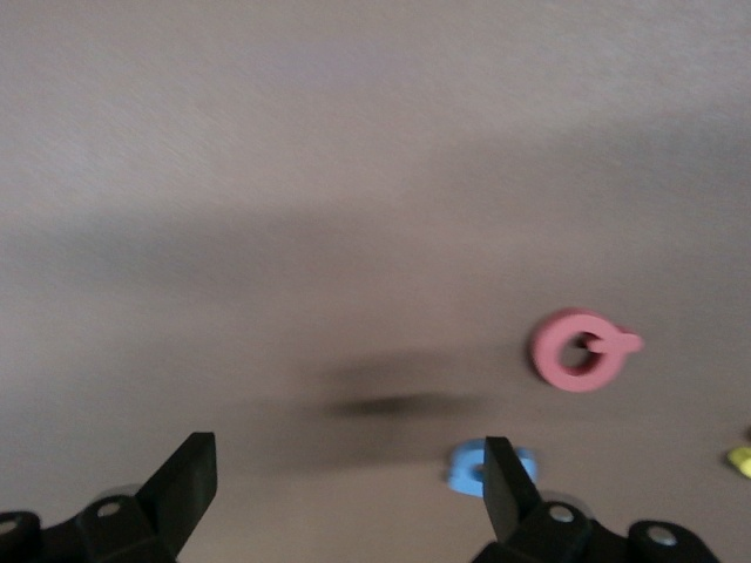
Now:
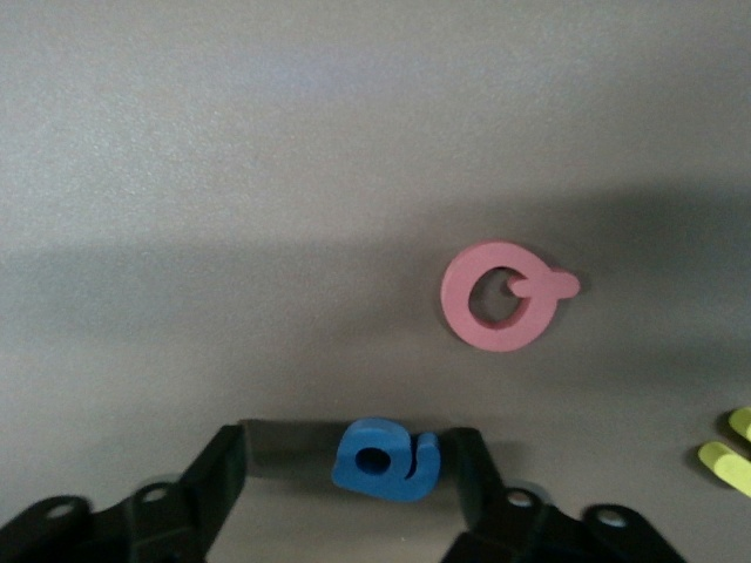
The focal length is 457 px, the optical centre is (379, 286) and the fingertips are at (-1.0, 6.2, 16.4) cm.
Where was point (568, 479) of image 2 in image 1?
[613, 478]
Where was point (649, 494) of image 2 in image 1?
[688, 487]
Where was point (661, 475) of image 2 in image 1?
[698, 473]
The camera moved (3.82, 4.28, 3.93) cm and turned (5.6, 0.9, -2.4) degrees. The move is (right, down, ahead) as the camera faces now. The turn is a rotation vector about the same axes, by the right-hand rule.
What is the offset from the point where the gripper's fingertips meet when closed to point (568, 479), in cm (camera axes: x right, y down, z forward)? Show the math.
Same point in image 1: (613, 478)
Lens distortion: small
Corrected for the turn = (613, 478) rotated by (-5.6, -0.9, 2.4) degrees = (606, 541)
Shift in y = 541 - 479 = 62 px
Pixels from centre = 541 - 286 = 255 px
Depth = (focal length · move down - pixels from centre · move ahead) / shift = (457 · 4.28 - 255 · 3.93) / 62 = (1955.96 - 1002.15) / 62 = 953.81 / 62 = 15.4 cm
Right of the camera = (x - centre x) · depth / focal length = (568 - 379) · 15.4 / 457 = 6.4 cm
Down from the camera = (y - centre y) · depth / focal length = (479 - 286) · 15.4 / 457 = 6.5 cm
From the fingertips = (right, down, depth) - fingertips = (6.4, 6.5, 15.4) - (-1.0, 6.2, 16.4) = (7.4, 0.3, -1.0) cm
Would the fingertips close on that exact spot? no
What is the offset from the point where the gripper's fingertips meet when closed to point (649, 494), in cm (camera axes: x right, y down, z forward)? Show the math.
Same point in image 1: (688, 487)
Lens distortion: small
Corrected for the turn = (688, 487) rotated by (-5.6, -0.9, 2.4) degrees = (683, 554)
Shift in y = 554 - 494 = 60 px
Pixels from centre = 554 - 286 = 268 px
Depth = (focal length · move down - pixels from centre · move ahead) / shift = (457 · 4.28 - 268 · 3.93) / 60 = (1955.96 - 1053.24) / 60 = 902.72 / 60 = 15.0 cm
Right of the camera = (x - centre x) · depth / focal length = (649 - 379) · 15.0 / 457 = 8.9 cm
Down from the camera = (y - centre y) · depth / focal length = (494 - 286) · 15.0 / 457 = 6.8 cm
From the fingertips = (right, down, depth) - fingertips = (8.9, 6.8, 15.0) - (-1.0, 6.2, 16.4) = (9.9, 0.6, -1.4) cm
Would the fingertips close on that exact spot? no
